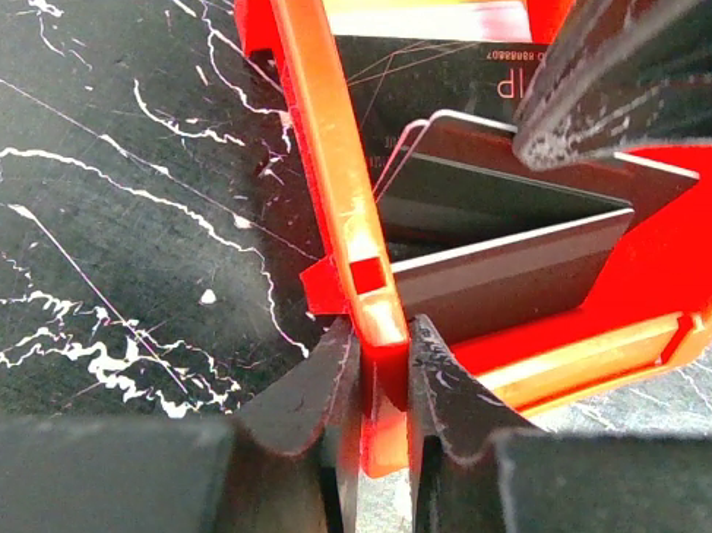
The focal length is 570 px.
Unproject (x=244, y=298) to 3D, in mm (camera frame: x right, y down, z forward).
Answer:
(-36, 10, 190)

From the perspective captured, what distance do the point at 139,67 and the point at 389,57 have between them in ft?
0.271

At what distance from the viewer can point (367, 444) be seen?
0.465ft

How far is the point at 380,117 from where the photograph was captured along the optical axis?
0.582ft

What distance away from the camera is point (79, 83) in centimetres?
18.6

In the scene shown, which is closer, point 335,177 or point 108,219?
point 335,177

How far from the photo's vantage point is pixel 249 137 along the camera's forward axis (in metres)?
0.195

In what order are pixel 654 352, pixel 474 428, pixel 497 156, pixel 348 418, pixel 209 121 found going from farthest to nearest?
pixel 209 121 → pixel 654 352 → pixel 497 156 → pixel 348 418 → pixel 474 428

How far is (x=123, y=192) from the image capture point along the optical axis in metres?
0.186

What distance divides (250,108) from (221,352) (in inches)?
3.25

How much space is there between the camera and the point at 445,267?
0.161 metres

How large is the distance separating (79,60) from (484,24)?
13.6 cm

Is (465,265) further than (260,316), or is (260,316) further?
(260,316)

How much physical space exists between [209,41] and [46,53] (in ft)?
0.166

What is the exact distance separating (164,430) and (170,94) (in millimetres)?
177

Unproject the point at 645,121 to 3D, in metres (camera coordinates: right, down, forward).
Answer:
(0.061, -0.030, 0.115)

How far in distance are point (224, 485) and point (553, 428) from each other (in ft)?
0.652

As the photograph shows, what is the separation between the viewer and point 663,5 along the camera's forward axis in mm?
78

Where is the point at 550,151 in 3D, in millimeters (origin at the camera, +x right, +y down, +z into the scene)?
(45, -27, 128)

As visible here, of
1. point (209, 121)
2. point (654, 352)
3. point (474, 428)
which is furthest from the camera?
point (209, 121)

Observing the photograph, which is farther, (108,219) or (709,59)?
(108,219)

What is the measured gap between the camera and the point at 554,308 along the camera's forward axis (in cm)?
19.0

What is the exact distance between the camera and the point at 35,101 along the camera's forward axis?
0.600ft
